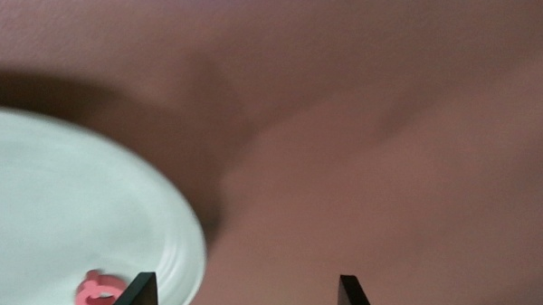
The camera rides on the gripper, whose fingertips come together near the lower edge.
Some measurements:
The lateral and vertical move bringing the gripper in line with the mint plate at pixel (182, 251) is 4.6 cm to the left and 0.2 cm up.
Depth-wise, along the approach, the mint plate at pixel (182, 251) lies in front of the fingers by 5.8 cm.
